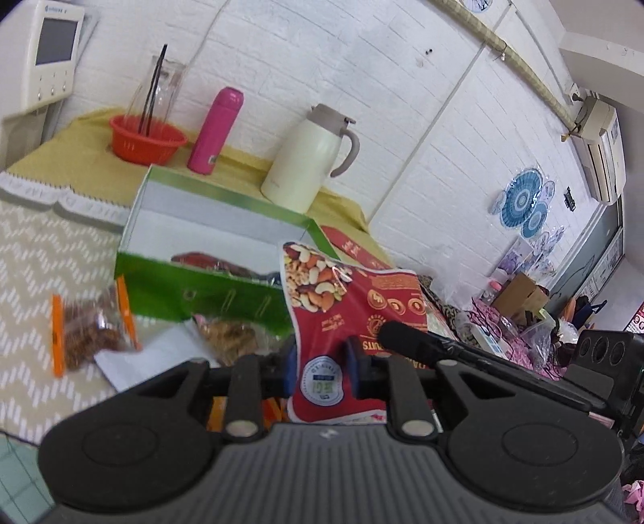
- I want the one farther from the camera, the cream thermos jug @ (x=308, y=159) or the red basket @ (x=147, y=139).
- That would be the cream thermos jug.
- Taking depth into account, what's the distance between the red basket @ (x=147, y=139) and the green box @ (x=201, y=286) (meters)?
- Approximately 0.38 m.
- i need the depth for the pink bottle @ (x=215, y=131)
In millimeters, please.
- Its depth is about 561 mm.
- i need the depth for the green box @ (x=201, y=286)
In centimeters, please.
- 25 cm or so.
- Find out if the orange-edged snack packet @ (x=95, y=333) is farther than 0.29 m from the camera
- no
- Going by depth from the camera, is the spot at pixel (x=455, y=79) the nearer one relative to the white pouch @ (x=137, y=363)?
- no
